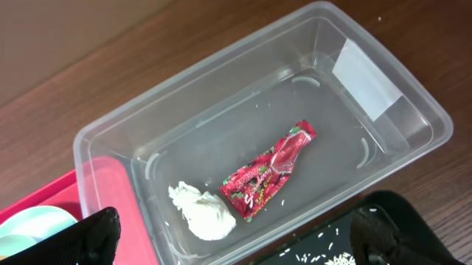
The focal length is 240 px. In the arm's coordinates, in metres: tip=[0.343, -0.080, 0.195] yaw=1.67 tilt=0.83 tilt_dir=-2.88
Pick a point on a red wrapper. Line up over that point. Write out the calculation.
Red wrapper: pixel (251, 185)
Spot straight below the gripper: (264, 225)
Offset right in the image ≈ -0.014 m
Offset up in the image ≈ 0.046 m
Image right, in the arm's axes = (cos(yaw), sin(yaw)) = (cos(1.67), sin(1.67)) = (-0.099, 0.995)
Image up, in the arm's axes = (-sin(yaw), cos(yaw)) = (-0.995, -0.099)
Move = offset right * image right + offset up * image up = -0.014 * (-0.099, 0.995) + 0.046 * (-0.995, -0.099) = (-0.044, -0.018) m
New position = tip + move = (0.343, -0.080) + (-0.044, -0.018) = (0.299, -0.098) m
Distance to move = sqrt((-0.044)^2 + (-0.018)^2) = 0.048 m
Already lined up (within 0.02 m)? 0.048 >= 0.02, so no
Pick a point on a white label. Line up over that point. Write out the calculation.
White label: pixel (369, 85)
Spot straight below the gripper: (264, 225)
Offset right in the image ≈ 0.119 m
Offset up in the image ≈ 0.138 m
Image right, in the arm's axes = (cos(yaw), sin(yaw)) = (cos(1.67), sin(1.67)) = (-0.099, 0.995)
Image up, in the arm's axes = (-sin(yaw), cos(yaw)) = (-0.995, -0.099)
Move = offset right * image right + offset up * image up = 0.119 * (-0.099, 0.995) + 0.138 * (-0.995, -0.099) = (-0.149, 0.105) m
New position = tip + move = (0.343, -0.080) + (-0.149, 0.105) = (0.194, 0.025) m
Distance to move = sqrt((-0.149)^2 + 0.105^2) = 0.182 m
Already lined up (within 0.02 m)? 0.182 >= 0.02, so no
